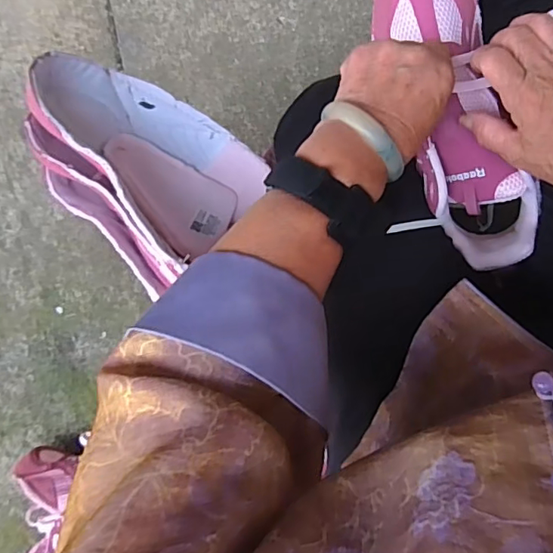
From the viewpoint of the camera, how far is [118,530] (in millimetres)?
232

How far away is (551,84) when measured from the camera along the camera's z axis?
0.273m

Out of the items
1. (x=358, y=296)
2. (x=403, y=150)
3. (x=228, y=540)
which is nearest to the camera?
(x=228, y=540)

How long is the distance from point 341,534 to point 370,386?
0.149 meters

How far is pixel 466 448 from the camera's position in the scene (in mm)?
231

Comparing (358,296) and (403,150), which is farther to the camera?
(358,296)

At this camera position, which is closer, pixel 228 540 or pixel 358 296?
pixel 228 540

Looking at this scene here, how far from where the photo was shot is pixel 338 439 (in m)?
0.406

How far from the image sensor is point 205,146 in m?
0.502

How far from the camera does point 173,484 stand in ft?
0.799

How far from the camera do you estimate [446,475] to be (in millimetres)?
228

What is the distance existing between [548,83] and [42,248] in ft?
2.965

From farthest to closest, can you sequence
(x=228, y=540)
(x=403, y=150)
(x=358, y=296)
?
(x=358, y=296) → (x=403, y=150) → (x=228, y=540)

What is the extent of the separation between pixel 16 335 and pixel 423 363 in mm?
881

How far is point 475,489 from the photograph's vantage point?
0.714 feet

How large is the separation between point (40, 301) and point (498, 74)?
0.914m

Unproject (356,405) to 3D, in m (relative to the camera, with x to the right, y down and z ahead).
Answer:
(0.064, 0.090, 0.387)

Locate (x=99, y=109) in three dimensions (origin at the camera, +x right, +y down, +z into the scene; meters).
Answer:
(-0.141, -0.145, 0.463)

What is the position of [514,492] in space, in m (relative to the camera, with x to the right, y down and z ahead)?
(0.101, 0.089, 0.214)

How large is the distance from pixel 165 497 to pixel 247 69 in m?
0.683

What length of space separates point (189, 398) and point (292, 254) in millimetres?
87

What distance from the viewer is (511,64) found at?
0.286 m
